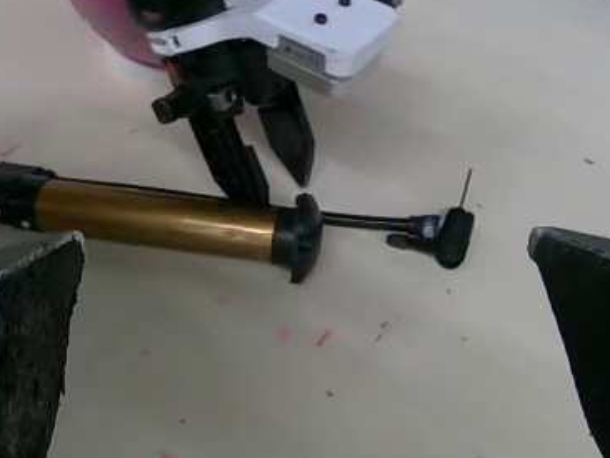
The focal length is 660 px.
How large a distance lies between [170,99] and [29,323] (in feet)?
0.838

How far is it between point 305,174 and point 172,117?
9.0 cm

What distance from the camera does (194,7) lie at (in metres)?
0.289

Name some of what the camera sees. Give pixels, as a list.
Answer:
- needle [467, 185]

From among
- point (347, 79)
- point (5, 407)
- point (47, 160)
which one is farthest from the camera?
point (47, 160)

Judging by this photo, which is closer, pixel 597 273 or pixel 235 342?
pixel 597 273

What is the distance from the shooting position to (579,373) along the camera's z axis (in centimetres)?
9.5

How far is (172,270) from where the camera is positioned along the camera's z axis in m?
0.332

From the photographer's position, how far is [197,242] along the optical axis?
328 mm

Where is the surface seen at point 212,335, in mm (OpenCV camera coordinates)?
(-44, 50, 308)

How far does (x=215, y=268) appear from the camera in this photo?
13.22 inches

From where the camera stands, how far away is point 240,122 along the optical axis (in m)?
0.403

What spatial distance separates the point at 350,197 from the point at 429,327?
9.3 centimetres

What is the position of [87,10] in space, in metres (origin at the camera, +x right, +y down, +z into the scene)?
(-0.134, -0.134, 0.388)

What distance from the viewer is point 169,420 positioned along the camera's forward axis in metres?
0.276

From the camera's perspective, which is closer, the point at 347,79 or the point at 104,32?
the point at 347,79

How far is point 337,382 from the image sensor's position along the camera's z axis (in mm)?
299

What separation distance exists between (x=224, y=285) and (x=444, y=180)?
0.507 ft
